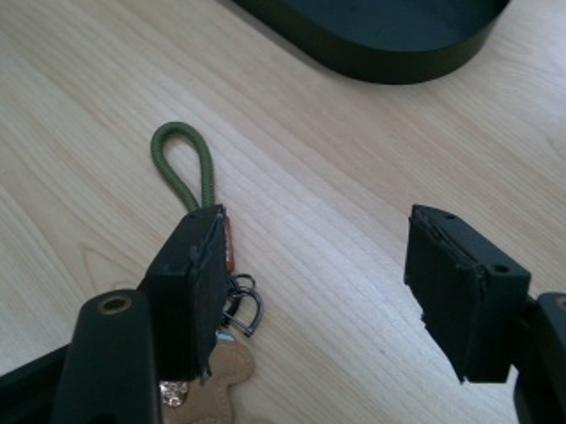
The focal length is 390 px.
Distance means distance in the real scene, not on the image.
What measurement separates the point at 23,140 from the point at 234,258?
155 millimetres

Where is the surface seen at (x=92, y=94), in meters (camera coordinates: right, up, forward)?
(-0.123, 0.076, 0.248)

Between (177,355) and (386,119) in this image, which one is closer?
(177,355)

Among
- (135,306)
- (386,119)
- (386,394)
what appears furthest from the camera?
(386,119)

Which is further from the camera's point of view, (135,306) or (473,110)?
(473,110)

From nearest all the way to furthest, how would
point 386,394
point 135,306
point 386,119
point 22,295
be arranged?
point 135,306
point 386,394
point 22,295
point 386,119

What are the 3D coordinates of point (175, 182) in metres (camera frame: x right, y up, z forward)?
(-0.061, 0.017, 0.219)

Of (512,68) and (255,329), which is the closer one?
(255,329)

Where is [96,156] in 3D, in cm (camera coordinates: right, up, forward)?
(-11.3, 3.4, 23.2)

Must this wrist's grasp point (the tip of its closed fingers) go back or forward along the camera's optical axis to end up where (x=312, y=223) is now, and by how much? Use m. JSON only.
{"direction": "forward", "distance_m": 0.102}

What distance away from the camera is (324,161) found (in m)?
0.228

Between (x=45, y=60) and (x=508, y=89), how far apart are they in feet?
1.005

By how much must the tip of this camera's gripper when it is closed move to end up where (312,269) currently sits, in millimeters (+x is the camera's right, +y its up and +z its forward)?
(6, -24, 93)

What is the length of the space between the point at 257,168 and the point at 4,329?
0.519 ft

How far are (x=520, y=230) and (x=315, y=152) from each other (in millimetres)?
122

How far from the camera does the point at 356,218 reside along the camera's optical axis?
0.215 meters

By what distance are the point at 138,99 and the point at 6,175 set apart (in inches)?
3.57

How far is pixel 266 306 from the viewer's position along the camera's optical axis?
0.199 meters

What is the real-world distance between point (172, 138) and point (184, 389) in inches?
5.57

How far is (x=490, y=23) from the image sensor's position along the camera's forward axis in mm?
227

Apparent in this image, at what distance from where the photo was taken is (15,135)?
23.9 centimetres

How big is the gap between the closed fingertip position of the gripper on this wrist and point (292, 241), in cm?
9.9

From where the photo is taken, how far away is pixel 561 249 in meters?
0.206

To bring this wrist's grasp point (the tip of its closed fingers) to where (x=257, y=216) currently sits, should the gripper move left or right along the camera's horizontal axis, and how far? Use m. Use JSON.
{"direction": "left", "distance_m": 0.024}

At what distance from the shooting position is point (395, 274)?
0.667ft

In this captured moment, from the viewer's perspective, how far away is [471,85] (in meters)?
0.244

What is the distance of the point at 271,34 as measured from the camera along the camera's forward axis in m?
0.262
